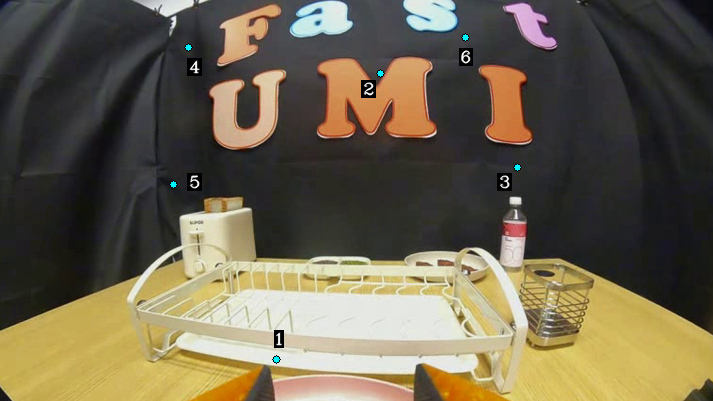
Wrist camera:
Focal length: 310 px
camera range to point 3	82.0 cm
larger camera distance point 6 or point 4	Point 4
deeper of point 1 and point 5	Point 5
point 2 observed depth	88.0 cm
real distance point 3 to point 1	83.9 cm
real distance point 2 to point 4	81.1 cm
